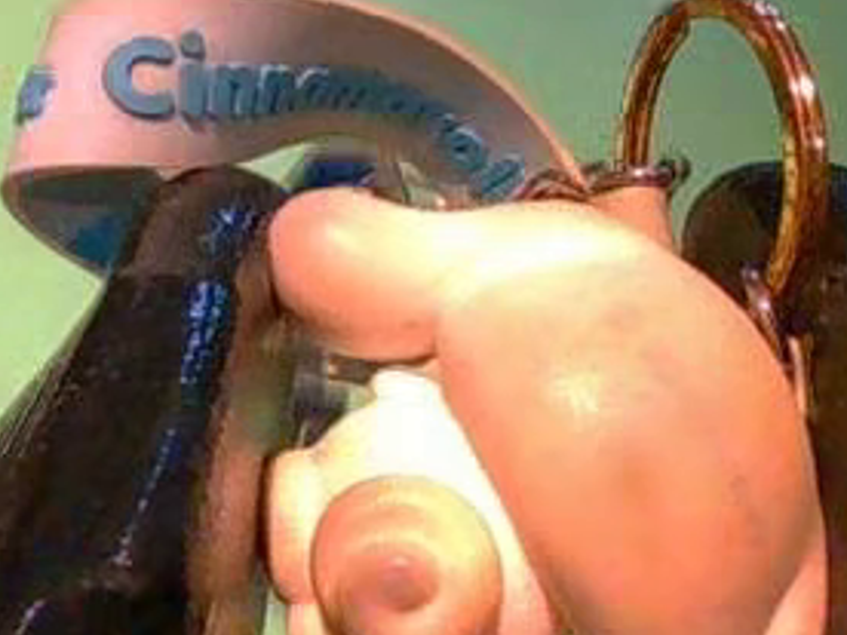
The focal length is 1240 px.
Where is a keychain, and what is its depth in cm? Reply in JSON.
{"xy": [572, 461], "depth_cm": 7.0}
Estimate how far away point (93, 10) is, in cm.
10.4
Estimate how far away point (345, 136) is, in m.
0.116
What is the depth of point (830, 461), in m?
0.077
